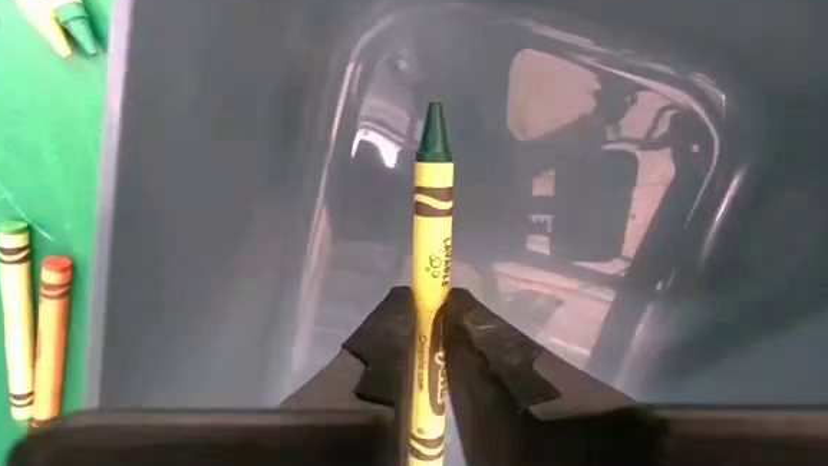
1. True or false: from the camera, it is false that the yellow crayon @ (13, 240) is left of the yellow-green crayon @ (434, 174)?
false
2. A vertical partition drawn in the image halfway between the yellow-green crayon @ (434, 174) and the yellow crayon @ (13, 240) splits the picture in two. Which part holds the yellow crayon @ (13, 240): left or right?
left
3. Switching sharp focus from the yellow-green crayon @ (434, 174) to the yellow crayon @ (13, 240), should the focus distance move farther or nearer?
farther
4. If a torch held at the camera lights two identical objects, which ends up lit more weakly, the yellow crayon @ (13, 240) or the yellow-green crayon @ (434, 174)?
the yellow crayon
